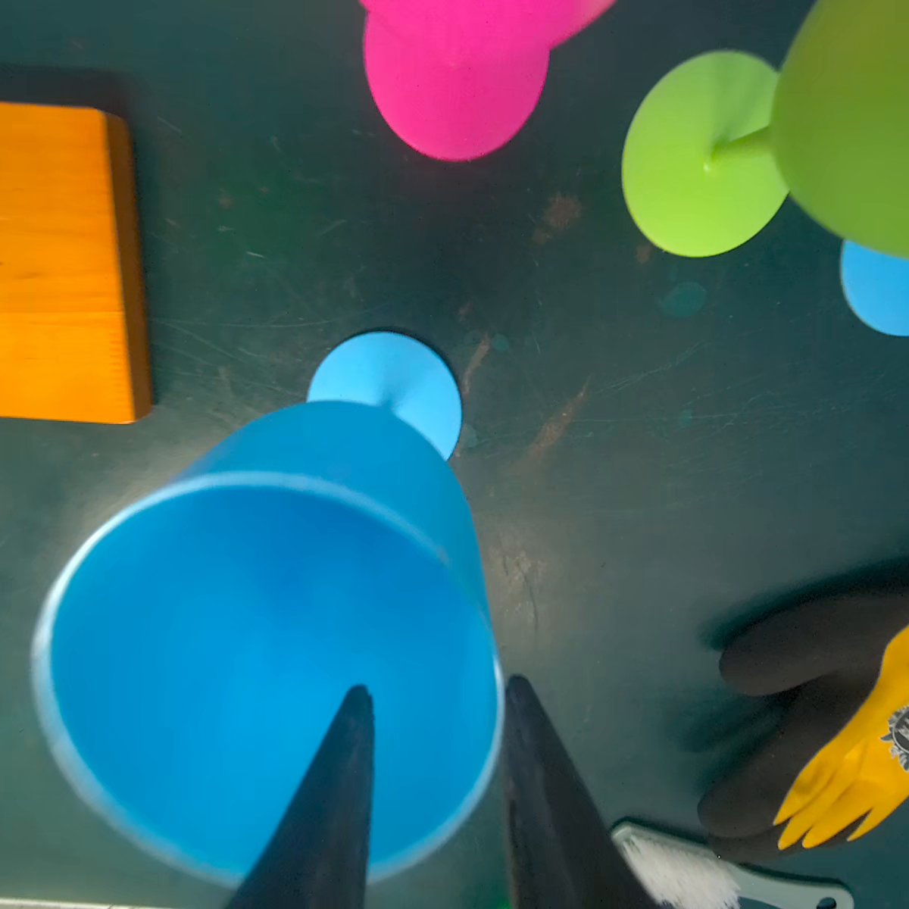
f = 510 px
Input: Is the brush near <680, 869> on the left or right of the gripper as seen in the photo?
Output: right
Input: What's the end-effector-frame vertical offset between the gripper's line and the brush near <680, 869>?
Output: down: 27.5 cm
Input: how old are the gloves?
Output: Can't tell the gloves' age from a photo.
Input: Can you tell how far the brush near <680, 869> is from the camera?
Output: 30.9 cm
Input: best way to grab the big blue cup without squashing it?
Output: Close one jaw inside the cup and one outside, then pinch the rim gently.
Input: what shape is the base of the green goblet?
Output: A flat round disc
